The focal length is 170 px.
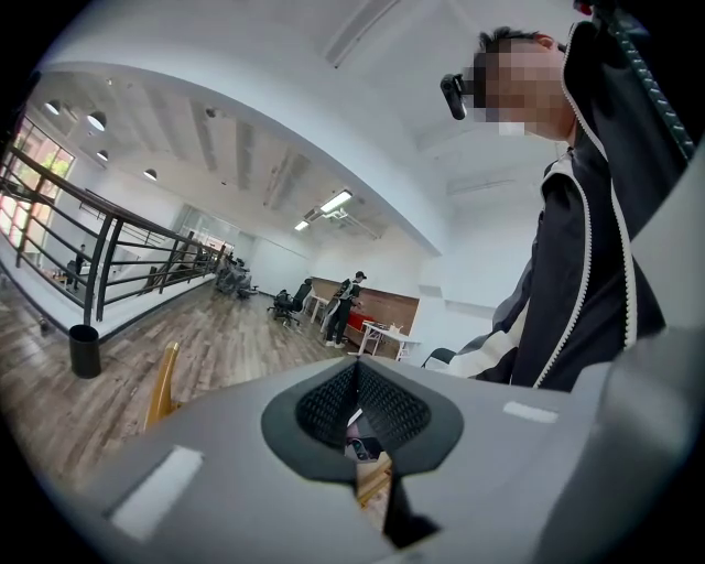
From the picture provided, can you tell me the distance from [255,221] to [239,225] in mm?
556

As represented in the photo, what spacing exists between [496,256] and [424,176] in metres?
1.511

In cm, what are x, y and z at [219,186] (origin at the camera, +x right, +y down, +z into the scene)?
(-474.9, -319.4, 447.2)

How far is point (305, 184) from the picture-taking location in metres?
3.933

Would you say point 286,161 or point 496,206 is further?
point 286,161

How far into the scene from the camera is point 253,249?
17.207 ft

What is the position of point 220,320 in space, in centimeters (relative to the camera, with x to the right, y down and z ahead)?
(-215.3, 69.1, 221.3)

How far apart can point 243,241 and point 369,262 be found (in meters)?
4.505

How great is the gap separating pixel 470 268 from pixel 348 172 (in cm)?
211.1

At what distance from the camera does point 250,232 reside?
5.166 m

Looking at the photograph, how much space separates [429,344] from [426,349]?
3.60 inches

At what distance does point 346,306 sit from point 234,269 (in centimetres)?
318.8

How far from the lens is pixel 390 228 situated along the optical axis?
398.7 centimetres

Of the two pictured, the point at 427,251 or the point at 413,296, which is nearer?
the point at 427,251

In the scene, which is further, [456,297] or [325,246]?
[325,246]

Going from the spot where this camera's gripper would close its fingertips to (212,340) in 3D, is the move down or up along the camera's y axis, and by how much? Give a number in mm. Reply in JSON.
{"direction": "down", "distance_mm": 700}

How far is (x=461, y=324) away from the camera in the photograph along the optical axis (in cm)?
214.9

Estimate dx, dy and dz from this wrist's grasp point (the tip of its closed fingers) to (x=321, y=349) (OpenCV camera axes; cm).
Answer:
(-61.8, 126.6, 273.5)

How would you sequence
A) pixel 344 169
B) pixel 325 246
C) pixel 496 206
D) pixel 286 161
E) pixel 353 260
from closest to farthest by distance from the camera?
pixel 344 169 < pixel 496 206 < pixel 286 161 < pixel 353 260 < pixel 325 246

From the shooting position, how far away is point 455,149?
1734 mm

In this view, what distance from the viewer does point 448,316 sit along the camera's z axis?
2328mm

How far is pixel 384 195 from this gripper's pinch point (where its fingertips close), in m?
1.813

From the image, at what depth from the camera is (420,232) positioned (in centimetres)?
203.4

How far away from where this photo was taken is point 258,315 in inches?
133.23

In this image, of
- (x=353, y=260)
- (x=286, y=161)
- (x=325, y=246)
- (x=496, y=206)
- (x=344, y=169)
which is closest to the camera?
(x=344, y=169)

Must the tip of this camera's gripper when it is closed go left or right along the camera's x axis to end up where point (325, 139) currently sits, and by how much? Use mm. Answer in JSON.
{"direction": "left", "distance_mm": 268}

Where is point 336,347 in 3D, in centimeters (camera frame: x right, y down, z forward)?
(-36.9, 143.0, 321.2)
